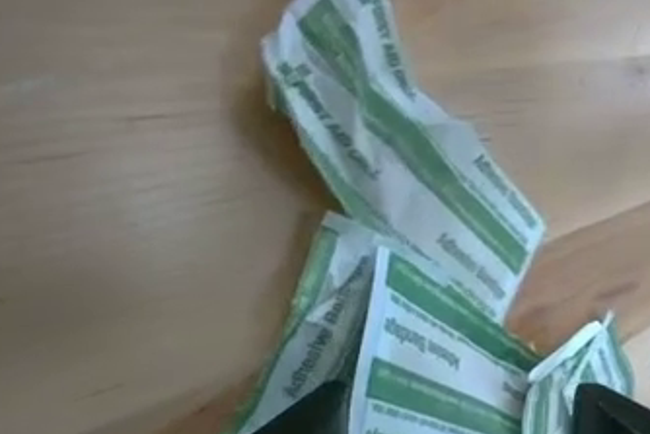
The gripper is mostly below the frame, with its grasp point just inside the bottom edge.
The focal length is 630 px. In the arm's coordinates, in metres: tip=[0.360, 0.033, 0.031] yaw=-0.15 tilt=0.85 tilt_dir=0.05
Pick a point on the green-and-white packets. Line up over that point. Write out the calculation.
Green-and-white packets: pixel (436, 370)
Where the gripper would land: (384, 388)
Offset right in the picture ~ 0.015 m
Offset up in the picture ~ 0.000 m
Picture right, in the arm's axes = (cos(yaw), sin(yaw)) = (cos(-0.15), sin(-0.15)) = (0.989, -0.149)
Picture up, in the arm's axes = (-sin(yaw), cos(yaw)) = (0.149, 0.989)
Move = offset right * picture right + offset up * picture up = 0.015 * (0.989, -0.149) + 0.000 * (0.149, 0.989) = (0.015, -0.002) m
Goal = tip + move = (0.360, 0.033) + (0.015, -0.002) = (0.375, 0.031) m
Distance to move = sqrt(0.015**2 + (-0.002)**2) = 0.015 m
Lined up before the move (within 0.02 m)? 0.015 < 0.02, so yes
